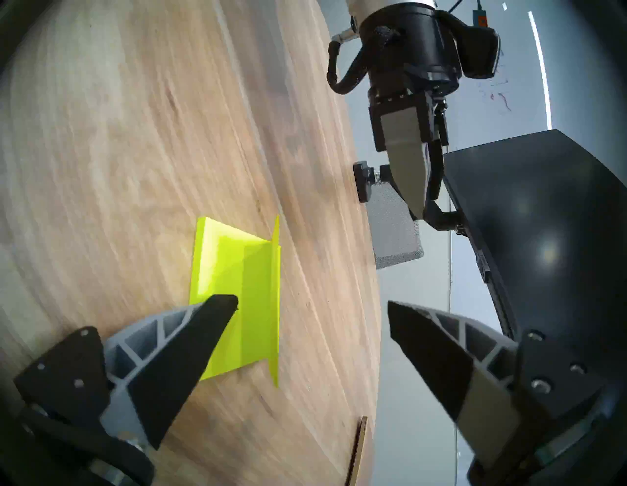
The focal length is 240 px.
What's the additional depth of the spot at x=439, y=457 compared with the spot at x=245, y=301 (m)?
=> 1.412
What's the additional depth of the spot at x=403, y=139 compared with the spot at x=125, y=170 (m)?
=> 0.074
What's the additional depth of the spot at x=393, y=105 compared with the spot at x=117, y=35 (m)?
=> 0.078
